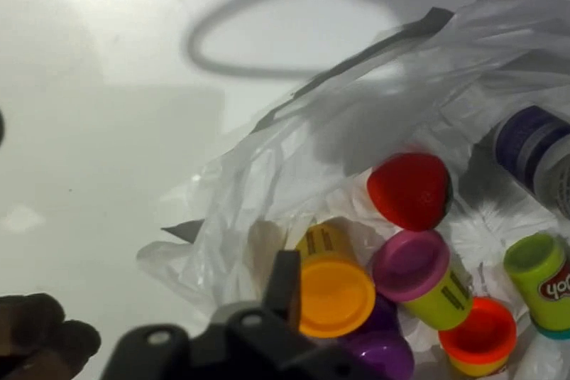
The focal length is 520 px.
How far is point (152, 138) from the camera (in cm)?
29.1
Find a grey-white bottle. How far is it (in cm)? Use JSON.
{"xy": [566, 165], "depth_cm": 25.2}
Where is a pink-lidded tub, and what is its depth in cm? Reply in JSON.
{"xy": [423, 275], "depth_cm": 30.3}
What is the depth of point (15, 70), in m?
0.266
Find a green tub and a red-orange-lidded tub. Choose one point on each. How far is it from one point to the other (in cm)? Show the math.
Green tub: pixel (541, 283), depth ≈ 32.7 cm
Red-orange-lidded tub: pixel (477, 336), depth ≈ 34.2 cm
Offset in the image plane ≈ 5.2 cm
Depth offset = 34.2 - 32.7 = 1.5 cm
Distance = sqrt(offset in the image plane^2 + depth offset^2) = sqrt(5.2^2 + 1.5^2) = 5.4 cm
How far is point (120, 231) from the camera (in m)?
0.314
